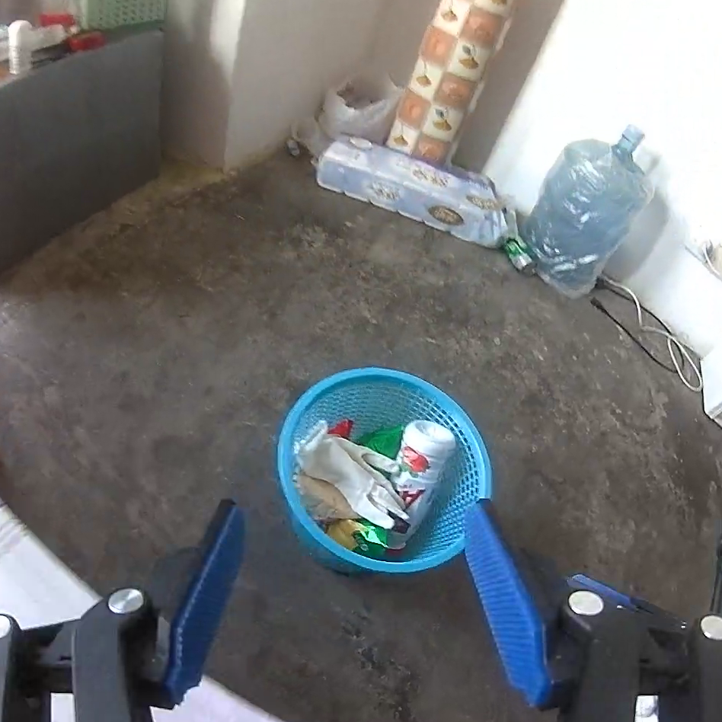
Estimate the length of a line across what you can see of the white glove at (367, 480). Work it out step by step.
True size ≈ 14.8 cm
Endpoints: (310, 435), (404, 510)
Apparent size = √((404 − 310)² + (510 − 435)²) = 120 px
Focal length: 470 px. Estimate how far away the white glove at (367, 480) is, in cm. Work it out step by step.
Depth = focal length × true size ÷ apparent size = 470 × 14.8 ÷ 120 = 58.0 cm
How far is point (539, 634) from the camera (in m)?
0.072
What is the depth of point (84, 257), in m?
0.834
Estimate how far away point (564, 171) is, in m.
0.972
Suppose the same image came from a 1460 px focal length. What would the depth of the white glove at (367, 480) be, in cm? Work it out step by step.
Depth = focal length × true size ÷ apparent size = 1460 × 14.8 ÷ 120 = 180.1 cm
